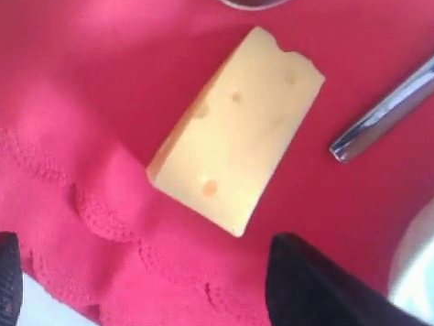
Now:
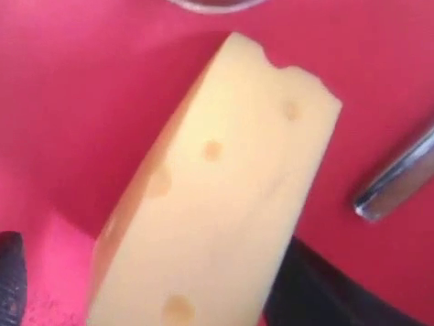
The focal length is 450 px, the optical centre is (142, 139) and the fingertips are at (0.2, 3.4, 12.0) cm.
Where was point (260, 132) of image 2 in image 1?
[268, 90]
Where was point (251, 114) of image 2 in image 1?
[263, 78]
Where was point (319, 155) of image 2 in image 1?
[306, 108]
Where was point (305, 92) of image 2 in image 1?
[300, 68]
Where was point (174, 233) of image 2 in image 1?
[209, 141]
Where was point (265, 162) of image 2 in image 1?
[270, 108]
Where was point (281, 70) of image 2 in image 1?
[286, 53]
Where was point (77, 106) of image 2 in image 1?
[145, 70]
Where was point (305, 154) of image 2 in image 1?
[296, 105]
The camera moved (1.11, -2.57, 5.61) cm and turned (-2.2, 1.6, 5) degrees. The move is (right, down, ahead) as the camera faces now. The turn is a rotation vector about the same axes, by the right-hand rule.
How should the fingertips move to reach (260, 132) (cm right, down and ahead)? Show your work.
Same point in image 1: (268, 90)
Lens distortion: small
Corrected for the turn = (268, 90) rotated by (2.2, -1.6, -5) degrees = (250, 63)
Parallax in y = 63 − 132 = -69 px
Pixels from centre = 63 − 139 = -76 px
Depth = (focal length × move down − pixels from centre × move ahead) / parallax = (450 × (-2.57) − (-76) × 5.61) / (-69) = (-1156.5 − (-426.36)) / (-69) = -730.14 / (-69) = 10.6 cm
Right of the camera = (x − centre x) × depth / focal length = (260 − 142) × 10.6 / 450 = 2.8 cm
Down from the camera = (y − centre y) × depth / focal length = (132 − 139) × 10.6 / 450 = -0.2 cm
Offset = (right, down, depth) − fingertips = (2.8, -0.2, 10.6) − (0.2, 3.4, 12.0) = (2.6, -3.6, -1.4) cm
Between the fingers? no
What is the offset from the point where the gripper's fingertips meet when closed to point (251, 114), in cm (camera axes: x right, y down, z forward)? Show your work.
Same point in image 1: (263, 78)
Lens distortion: small
Corrected for the turn = (263, 78) rotated by (2.2, -1.6, -5) degrees = (244, 51)
Parallax in y = 51 − 114 = -63 px
Pixels from centre = 51 − 139 = -88 px
Depth = (focal length × move down − pixels from centre × move ahead) / parallax = (450 × (-2.57) − (-88) × 5.61) / (-63) = (-1156.5 − (-493.68)) / (-63) = -662.82 / (-63) = 10.5 cm
Right of the camera = (x − centre x) × depth / focal length = (251 − 142) × 10.5 / 450 = 2.5 cm
Down from the camera = (y − centre y) × depth / focal length = (114 − 139) × 10.5 / 450 = -0.6 cm
Offset = (right, down, depth) − fingertips = (2.5, -0.6, 10.5) − (0.2, 3.4, 12.0) = (2.3, -4.0, -1.5) cm
Between the fingers? no
